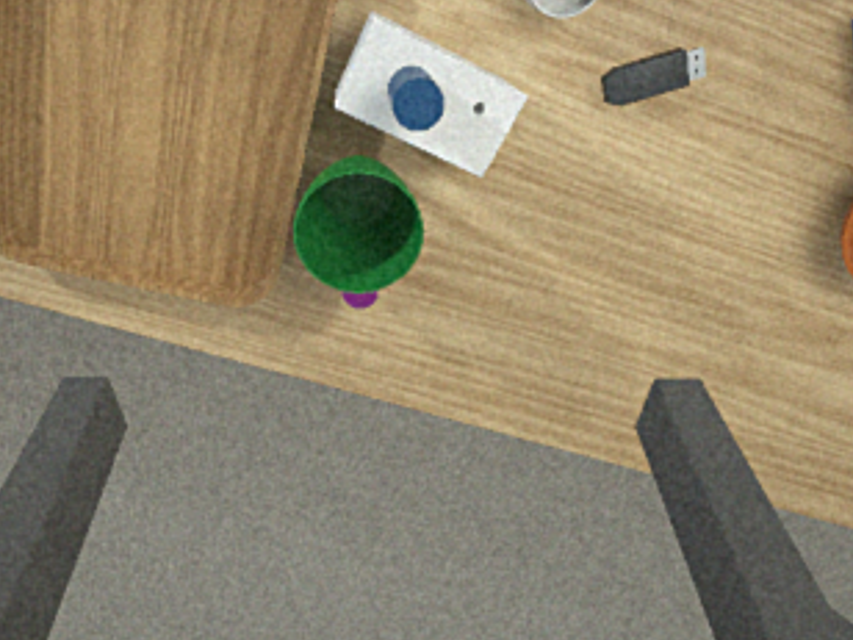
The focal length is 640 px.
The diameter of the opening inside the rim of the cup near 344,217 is 6 cm.
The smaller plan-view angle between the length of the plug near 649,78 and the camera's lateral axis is 14 degrees.
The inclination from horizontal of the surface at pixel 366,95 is 0 degrees.
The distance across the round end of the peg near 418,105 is 2 cm.
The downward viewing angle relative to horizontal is 60 degrees.
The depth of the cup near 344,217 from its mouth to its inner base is 6 cm.
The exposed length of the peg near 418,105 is 3 cm.
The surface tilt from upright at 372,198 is 89 degrees.
